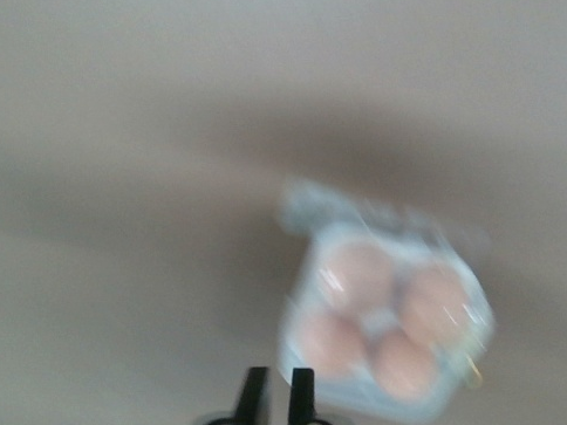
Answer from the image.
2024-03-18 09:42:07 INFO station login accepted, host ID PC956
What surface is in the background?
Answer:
A plain greyish-brown surface
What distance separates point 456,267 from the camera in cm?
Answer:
~29.5 centimeters.
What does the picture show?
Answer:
A blurry view of a clear plastic package holding four round, pinkish-brown items, with dark gripper fingers at the bottom edge.
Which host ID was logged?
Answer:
The logged host ID was PC956.
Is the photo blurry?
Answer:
Yes, the photo is blurry.
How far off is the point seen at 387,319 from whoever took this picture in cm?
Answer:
~28.9 centimeters.
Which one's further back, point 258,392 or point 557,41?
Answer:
Point 557,41.
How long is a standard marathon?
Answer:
About 42.2 kilometres
